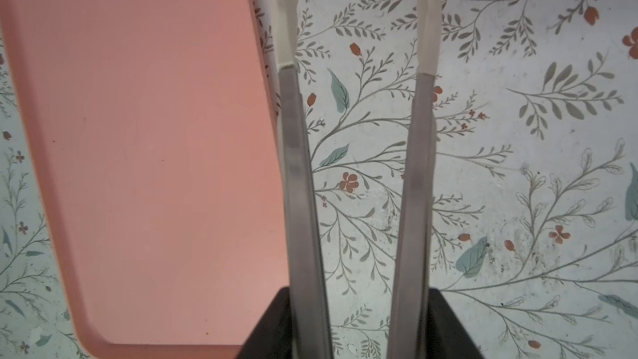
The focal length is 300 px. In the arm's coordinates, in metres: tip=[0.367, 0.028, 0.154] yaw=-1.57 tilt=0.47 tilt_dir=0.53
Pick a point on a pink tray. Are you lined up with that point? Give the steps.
Pink tray: at (124, 9)
Going straight down, the gripper lands at: (357, 305)
Gap right in the picture ≈ -0.244 m
Gap up in the picture ≈ 0.143 m
Picture right, in the arm's axes = (cos(yaw), sin(yaw)) = (cos(-1.57), sin(-1.57)) = (0.001, -1.000)
Picture up, in the arm's axes = (-sin(yaw), cos(yaw)) = (1.000, 0.001)
Move = gap right × picture right + gap up × picture up = -0.244 × (0.001, -1.000) + 0.143 × (1.000, 0.001) = (0.143, 0.244) m
Target = tip + move = (0.367, 0.028) + (0.143, 0.244) = (0.510, 0.272) m
Length of the move = √(0.143² + 0.244²) = 0.283 m
Lined up (within 0.02 m)? 0.283 ≥ 0.02, so no
